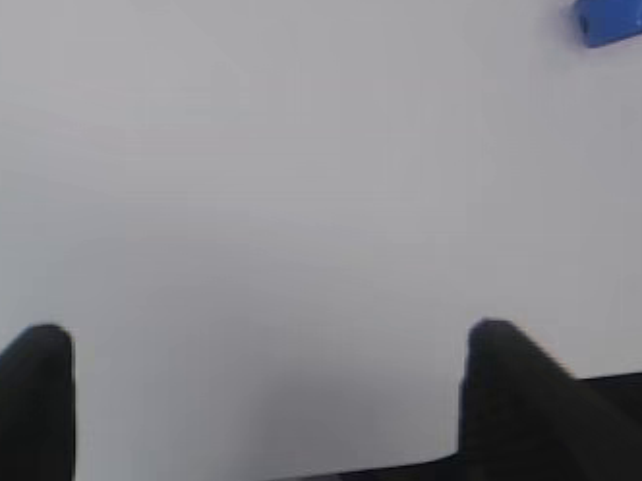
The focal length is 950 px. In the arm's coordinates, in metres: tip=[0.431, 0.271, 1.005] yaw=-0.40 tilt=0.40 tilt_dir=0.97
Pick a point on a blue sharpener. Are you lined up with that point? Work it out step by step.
Blue sharpener: pixel (621, 12)
Going straight down, the gripper lands at: (206, 237)
Offset right in the picture ≈ 0.147 m
Offset up in the picture ≈ 0.084 m
Picture right, in the arm's axes = (cos(yaw), sin(yaw)) = (cos(-0.40), sin(-0.40)) = (0.921, -0.389)
Picture up, in the arm's axes = (-sin(yaw), cos(yaw)) = (0.389, 0.921)
Move = offset right × picture right + offset up × picture up = 0.147 × (0.921, -0.389) + 0.084 × (0.389, 0.921) = (0.168, 0.020) m
Goal = tip + move = (0.431, 0.271) + (0.168, 0.020) = (0.599, 0.291) m
Length of the move = √(0.168² + 0.020²) = 0.169 m
Lined up (within 0.02 m)? 0.169 ≥ 0.02, so no
